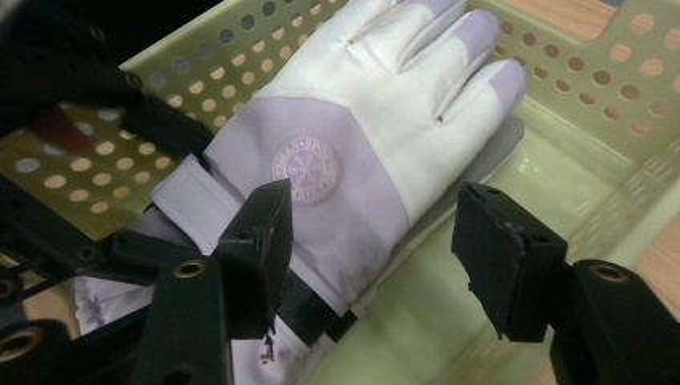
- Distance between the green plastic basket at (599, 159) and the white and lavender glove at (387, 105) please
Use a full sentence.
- The Euclidean distance from the green plastic basket at (599, 159) to the white and lavender glove at (387, 105) measures 14.1 cm.
